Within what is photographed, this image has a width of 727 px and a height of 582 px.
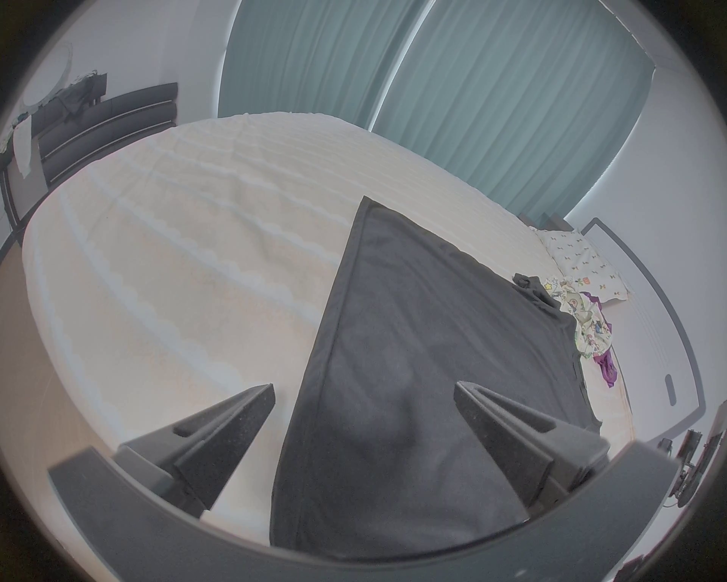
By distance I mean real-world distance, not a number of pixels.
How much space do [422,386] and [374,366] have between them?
0.149ft

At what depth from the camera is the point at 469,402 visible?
6.9 cm

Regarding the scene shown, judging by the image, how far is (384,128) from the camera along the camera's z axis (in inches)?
47.01

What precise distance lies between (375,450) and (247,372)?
0.333 feet

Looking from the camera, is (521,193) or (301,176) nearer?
(301,176)

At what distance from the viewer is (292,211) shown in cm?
23.9

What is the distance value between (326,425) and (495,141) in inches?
70.38

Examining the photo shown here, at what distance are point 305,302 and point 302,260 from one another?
0.052 m

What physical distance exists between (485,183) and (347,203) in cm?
156.4

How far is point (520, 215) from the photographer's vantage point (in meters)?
1.360

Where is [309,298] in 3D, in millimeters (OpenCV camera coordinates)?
(-47, 6, 172)

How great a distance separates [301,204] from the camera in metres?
0.256

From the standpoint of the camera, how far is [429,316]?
0.205m

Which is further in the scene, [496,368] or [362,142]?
[362,142]

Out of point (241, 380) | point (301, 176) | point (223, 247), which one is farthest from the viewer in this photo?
point (301, 176)

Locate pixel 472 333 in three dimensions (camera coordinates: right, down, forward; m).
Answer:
(0.133, 0.051, 0.217)

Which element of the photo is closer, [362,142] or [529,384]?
[529,384]

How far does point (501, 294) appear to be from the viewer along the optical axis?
30.4 cm

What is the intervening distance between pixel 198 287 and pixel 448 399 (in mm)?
236

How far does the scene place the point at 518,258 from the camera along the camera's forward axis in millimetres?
512

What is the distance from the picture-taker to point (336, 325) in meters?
0.159

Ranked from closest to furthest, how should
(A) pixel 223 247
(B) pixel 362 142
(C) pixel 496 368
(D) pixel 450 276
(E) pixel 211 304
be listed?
(E) pixel 211 304, (A) pixel 223 247, (C) pixel 496 368, (D) pixel 450 276, (B) pixel 362 142

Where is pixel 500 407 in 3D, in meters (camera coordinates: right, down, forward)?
(0.049, 0.041, 0.055)
